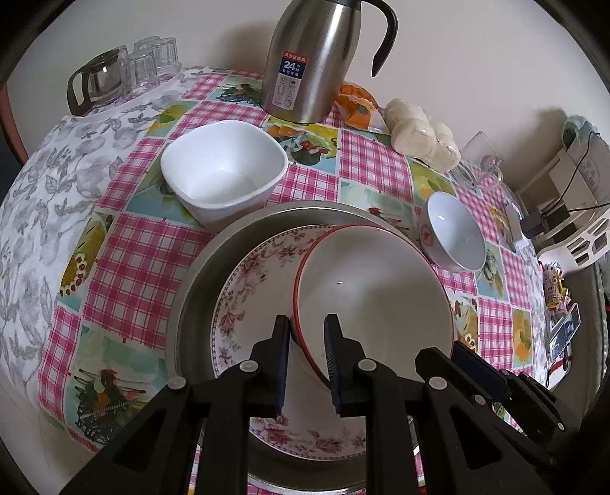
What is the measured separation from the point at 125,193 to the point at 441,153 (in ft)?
1.613

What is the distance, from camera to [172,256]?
202 millimetres

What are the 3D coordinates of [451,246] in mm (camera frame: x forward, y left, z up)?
(287, -210, 22)

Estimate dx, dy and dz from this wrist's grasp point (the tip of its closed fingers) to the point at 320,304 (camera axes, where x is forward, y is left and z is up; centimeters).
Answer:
(2.8, -1.2, 0.6)

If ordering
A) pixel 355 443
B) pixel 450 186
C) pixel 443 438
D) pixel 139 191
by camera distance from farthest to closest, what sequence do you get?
1. pixel 450 186
2. pixel 139 191
3. pixel 355 443
4. pixel 443 438

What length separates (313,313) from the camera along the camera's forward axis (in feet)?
0.508

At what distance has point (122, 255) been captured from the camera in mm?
186

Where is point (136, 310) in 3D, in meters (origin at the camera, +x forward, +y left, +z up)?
(0.172, 0.154, -0.044)

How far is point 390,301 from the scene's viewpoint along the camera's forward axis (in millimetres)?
166

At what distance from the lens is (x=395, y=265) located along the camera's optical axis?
0.161 meters

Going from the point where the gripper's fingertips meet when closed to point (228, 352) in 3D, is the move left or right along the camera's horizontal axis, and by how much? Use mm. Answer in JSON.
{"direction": "left", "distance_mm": 49}

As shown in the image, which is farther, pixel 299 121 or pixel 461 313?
pixel 299 121

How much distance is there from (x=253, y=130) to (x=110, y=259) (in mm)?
201

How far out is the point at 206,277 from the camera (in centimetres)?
14.6

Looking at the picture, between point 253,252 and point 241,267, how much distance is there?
0.014m

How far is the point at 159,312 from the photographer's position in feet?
0.586

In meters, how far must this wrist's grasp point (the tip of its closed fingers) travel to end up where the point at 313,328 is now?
0.023

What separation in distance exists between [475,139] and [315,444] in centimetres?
54.2

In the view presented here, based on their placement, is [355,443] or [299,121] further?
[299,121]

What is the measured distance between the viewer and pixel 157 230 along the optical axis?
0.677 feet

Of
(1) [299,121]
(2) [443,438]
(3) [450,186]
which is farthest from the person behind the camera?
(3) [450,186]

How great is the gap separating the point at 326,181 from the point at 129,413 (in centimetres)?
33.7

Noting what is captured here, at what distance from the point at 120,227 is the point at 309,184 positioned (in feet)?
0.753

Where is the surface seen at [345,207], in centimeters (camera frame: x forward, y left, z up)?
(19.7, -3.6, 4.7)

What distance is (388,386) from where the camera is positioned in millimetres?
67

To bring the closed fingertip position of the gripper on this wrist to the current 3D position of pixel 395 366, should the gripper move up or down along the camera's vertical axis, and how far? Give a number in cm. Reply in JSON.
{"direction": "down", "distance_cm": 3.8}

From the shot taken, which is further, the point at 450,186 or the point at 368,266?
the point at 450,186
